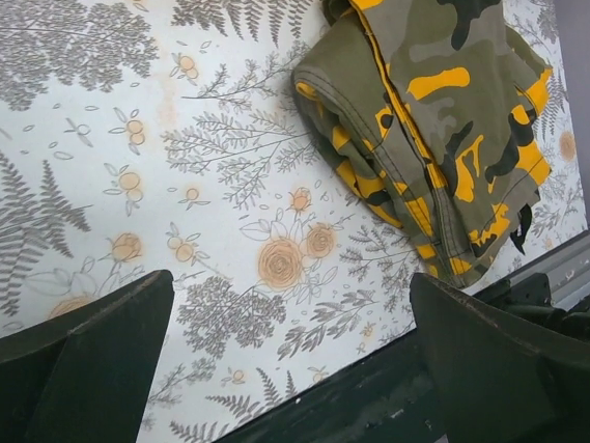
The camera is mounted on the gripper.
### How far from the camera would you say pixel 480,371 is?
9.4 cm.

### Compute the norm of the vector from pixel 277,153 to pixel 22,382.
27.3 cm.

### distance camera pixel 277,153
32.7 cm.

### Can you tell how far pixel 22,382 is from the camera?
6.8 cm.

### How far away does pixel 490,121 sit from the point where this was shot?
41.2 cm.

### Compute the depth of pixel 30,396 in camera coordinates.
7.0 cm.

### What is the distance between the camera and pixel 493,202?
39.3 cm.

